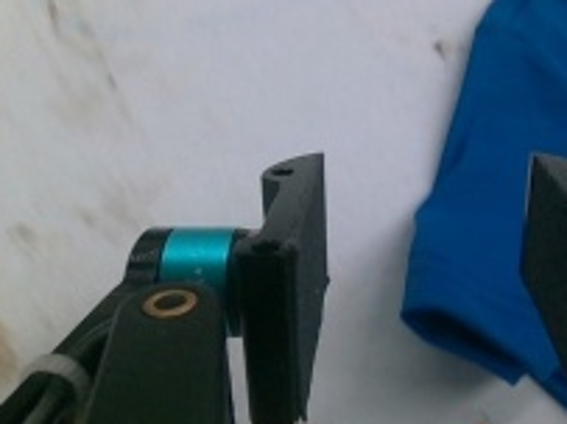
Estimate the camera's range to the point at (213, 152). ~17.1 centimeters.
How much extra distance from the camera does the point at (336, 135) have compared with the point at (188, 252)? ~9.7 centimeters.
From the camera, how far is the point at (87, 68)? ~18.0 centimeters.
